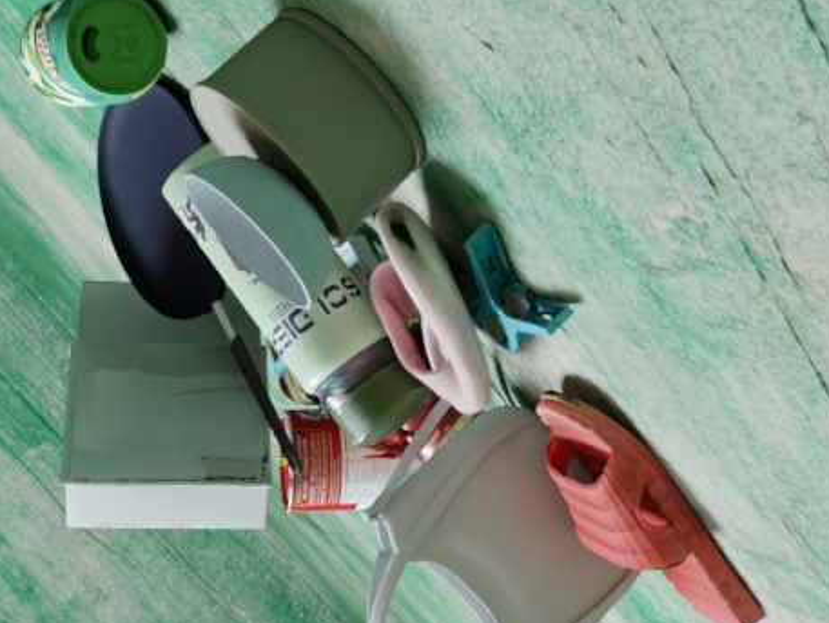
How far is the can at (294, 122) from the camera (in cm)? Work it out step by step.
Edges: (240, 49), (387, 198)
Real size across the view: about 12.5 cm
Size in pixels = sqrt((387 - 240)^2 + (198 - 49)^2) = 209 px
Focal length: about 1660 px
Depth = focal length * real size / size in pixels = 1660 * 12.5 / 209 = 99.3 cm
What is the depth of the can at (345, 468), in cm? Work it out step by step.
Edges: (280, 466), (397, 466)
Real size across the view: about 9.7 cm
Size in pixels = 397 - 280 = 117 px
Depth = focal length * real size / size in pixels = 1660 * 9.7 / 117 = 137.6 cm
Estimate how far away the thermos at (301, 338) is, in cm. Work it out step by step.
Edges: (203, 147), (394, 430)
Real size across the view: about 23.8 cm
Size in pixels = sqrt((394 - 203)^2 + (430 - 147)^2) = 341 px
Depth = focal length * real size / size in pixels = 1660 * 23.8 / 341 = 115.9 cm
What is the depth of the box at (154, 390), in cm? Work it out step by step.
Edges: (120, 281), (120, 529)
Real size across the view: about 21.4 cm
Size in pixels = 529 - 281 = 248 px
Depth = focal length * real size / size in pixels = 1660 * 21.4 / 248 = 143.2 cm
